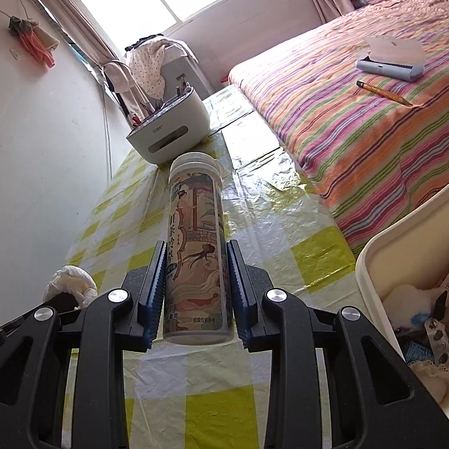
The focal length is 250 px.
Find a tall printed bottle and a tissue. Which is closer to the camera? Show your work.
Tall printed bottle: at (196, 243), depth ≈ 10.8 cm
Tissue: at (71, 282), depth ≈ 15.9 cm
Comparison: 10.8 < 15.9
Answer: tall printed bottle
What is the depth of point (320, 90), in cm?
42.8
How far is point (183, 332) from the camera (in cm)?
8.2
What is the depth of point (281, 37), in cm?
224.9
